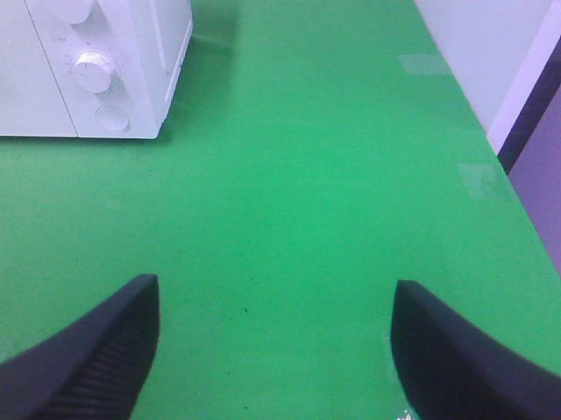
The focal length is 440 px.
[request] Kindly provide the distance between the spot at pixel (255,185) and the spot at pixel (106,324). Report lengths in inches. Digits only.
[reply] 16.3
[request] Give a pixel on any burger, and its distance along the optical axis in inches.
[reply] not found
